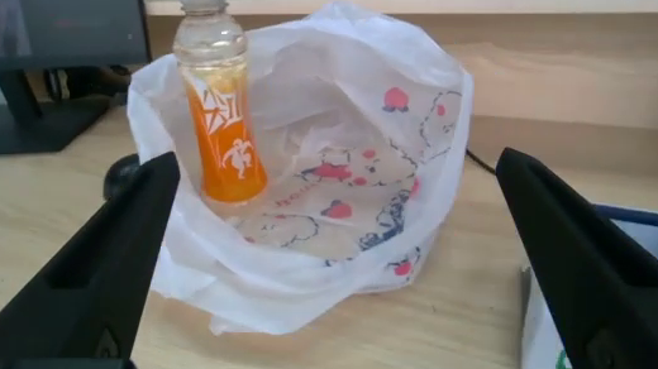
**Question:** I'm checking: the shopping bag at x=344, y=225 further than 200 mm from the camera?
(1) Yes
(2) No
**Answer:** 1

**Question:** Say whether point x=32, y=258 is located less than 800 mm from the camera that shot this.
(1) No
(2) Yes
**Answer:** 2

**Question:** What is the distance between the camera and point x=385, y=259?
(1) 671 mm
(2) 1440 mm
(3) 313 mm
**Answer:** 3

**Question:** From the camera's point of view, is point x=229, y=278 more than 130 mm away?
(1) No
(2) Yes
**Answer:** 2

**Question:** which one closer to camera, point x=361, y=24 or point x=119, y=106?
(1) point x=119, y=106
(2) point x=361, y=24
**Answer:** 2

**Question:** Estimate how far from the lens point x=495, y=65 is.
(1) 1109 mm
(2) 563 mm
**Answer:** 2

**Question:** Based on this photo, what's the distance between point x=49, y=244 and the shopping bag at x=344, y=225?
(1) 168 mm
(2) 294 mm
**Answer:** 2

**Question:** Tell me the distance from the camera to point x=49, y=244.
(1) 142 mm
(2) 239 mm
(3) 402 mm
(4) 677 mm
**Answer:** 3

